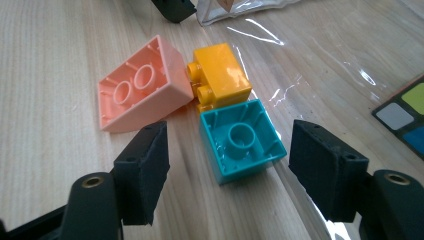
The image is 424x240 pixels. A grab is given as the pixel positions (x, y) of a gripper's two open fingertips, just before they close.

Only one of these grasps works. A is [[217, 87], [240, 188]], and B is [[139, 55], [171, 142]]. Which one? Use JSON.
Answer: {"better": "B", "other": "finger_hits_object"}

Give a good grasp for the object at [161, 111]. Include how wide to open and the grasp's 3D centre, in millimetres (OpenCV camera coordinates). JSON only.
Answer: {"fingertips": [[184, 58], [210, 204]], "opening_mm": 87, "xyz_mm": [-9, 0, 117]}

